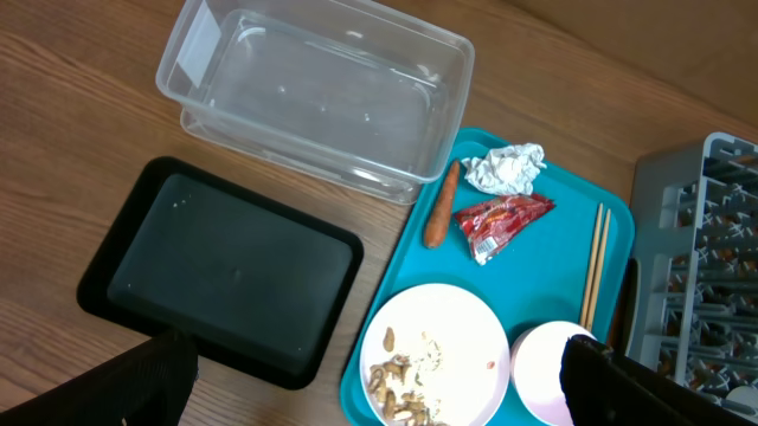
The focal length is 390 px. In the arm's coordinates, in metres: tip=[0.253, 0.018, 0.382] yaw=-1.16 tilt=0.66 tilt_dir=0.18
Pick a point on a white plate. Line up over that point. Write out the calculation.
White plate: at (435, 309)
Where the gripper would land: (322, 299)
Error right in the picture: about 0.140 m
Error up in the picture: about -0.012 m
Picture right, in the arm's axes = (cos(yaw), sin(yaw)) = (cos(-1.16), sin(-1.16)) = (0.399, -0.917)
Picture up, in the arm's axes = (-sin(yaw), cos(yaw)) = (0.917, 0.399)
Move = error right * picture right + error up * picture up = 0.140 * (0.399, -0.917) + (-0.012) * (0.917, 0.399) = (0.045, -0.133) m
Goal = tip + move = (0.253, 0.018) + (0.045, -0.133) = (0.298, -0.115) m
Distance to move = sqrt(0.045^2 + (-0.133)^2) = 0.140 m
Lined up already (within 0.02 m)? 0.140 >= 0.02, so no
